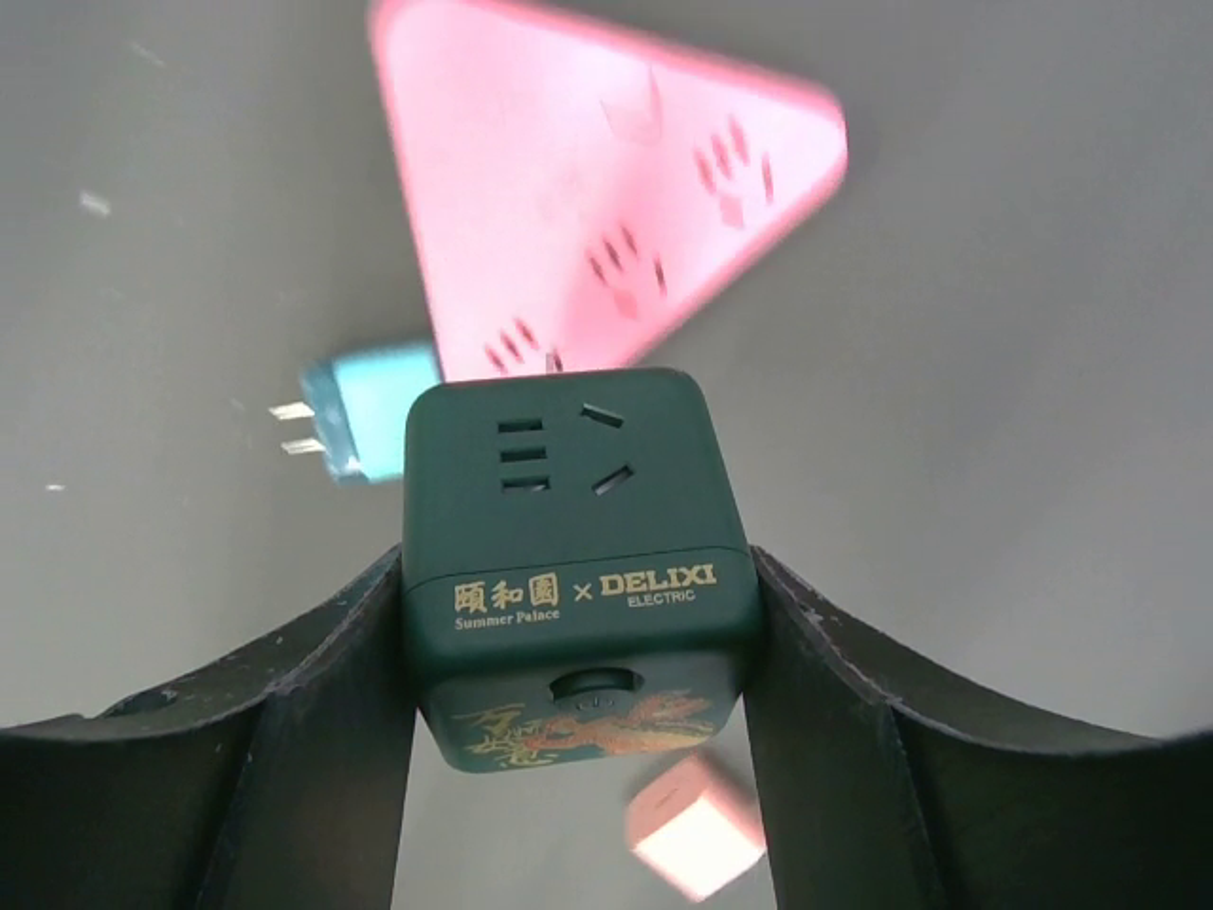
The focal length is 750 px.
A robot reported the dark green cube plug as the less distant object compared with the pink triangular power strip. Was that report accurate? -> yes
If the arm drove the camera straight at either of the dark green cube plug or the pink triangular power strip at the same speed, which would leave more time to stop before impact? -> the pink triangular power strip
If you crop this photo a little at a time from the bottom edge, which of the dark green cube plug or the pink triangular power strip gets cut off first? -> the dark green cube plug
